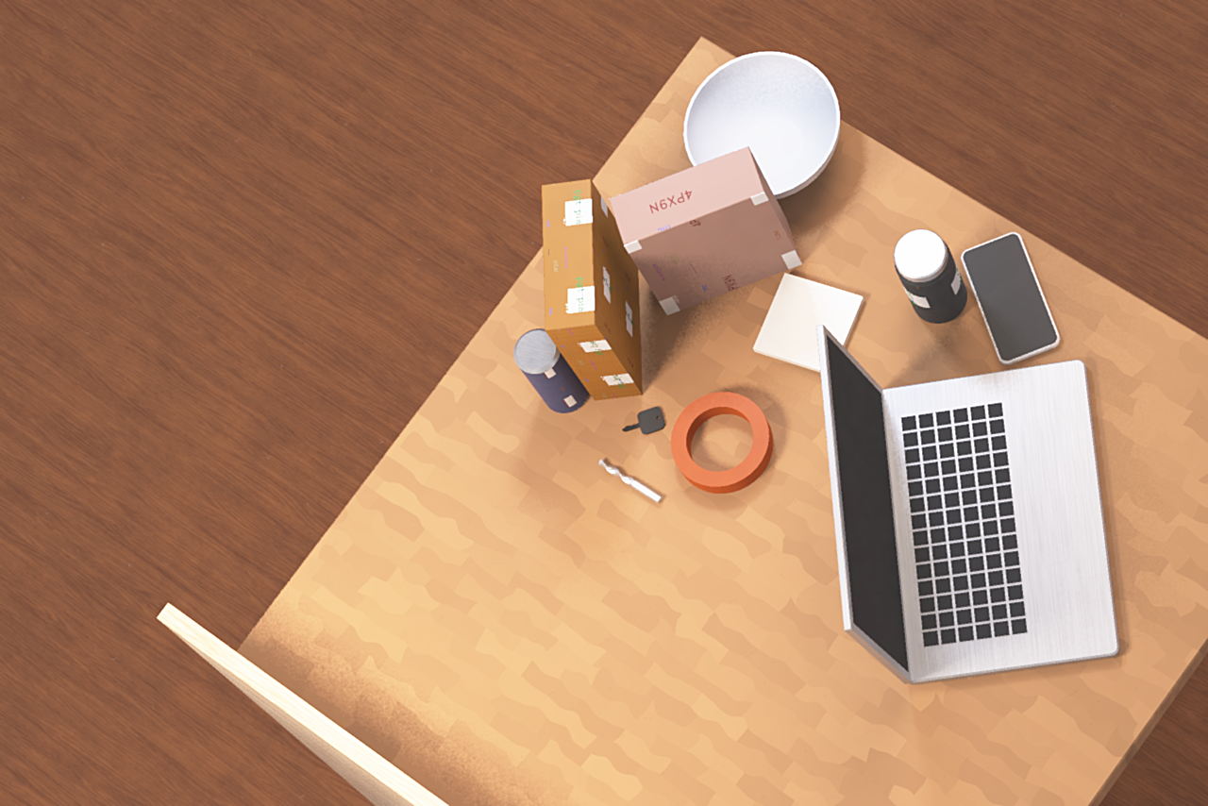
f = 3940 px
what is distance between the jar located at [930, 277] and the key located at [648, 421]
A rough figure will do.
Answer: 0.4 meters.
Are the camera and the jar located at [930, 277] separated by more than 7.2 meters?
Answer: No.
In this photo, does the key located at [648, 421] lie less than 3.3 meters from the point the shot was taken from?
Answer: No.
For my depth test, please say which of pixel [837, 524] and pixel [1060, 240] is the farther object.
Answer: Pixel [1060, 240].
